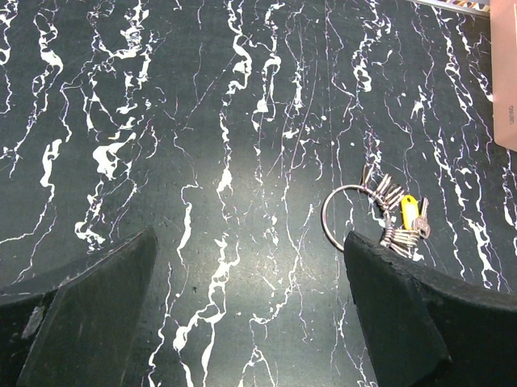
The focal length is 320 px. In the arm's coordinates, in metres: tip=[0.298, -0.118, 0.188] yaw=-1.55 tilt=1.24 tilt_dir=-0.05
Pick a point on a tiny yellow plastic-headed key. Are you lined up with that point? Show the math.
Tiny yellow plastic-headed key: at (409, 205)
Where the gripper would land, going straight down: (212, 277)
Gap right in the image ≈ 0.231 m
Gap up in the image ≈ 0.091 m
Image right, in the arm's axes = (cos(yaw), sin(yaw)) = (cos(-1.55), sin(-1.55)) = (0.021, -1.000)
Image up, in the arm's axes = (-sin(yaw), cos(yaw)) = (1.000, 0.021)
Move = gap right × image right + gap up × image up = 0.231 × (0.021, -1.000) + 0.091 × (1.000, 0.021) = (0.096, -0.229) m
Target = tip + move = (0.298, -0.118) + (0.096, -0.229) = (0.394, -0.347) m
Distance to move = √(0.096² + (-0.229)²) = 0.248 m
Lined up (within 0.02 m)? 0.248 ≥ 0.02, so no
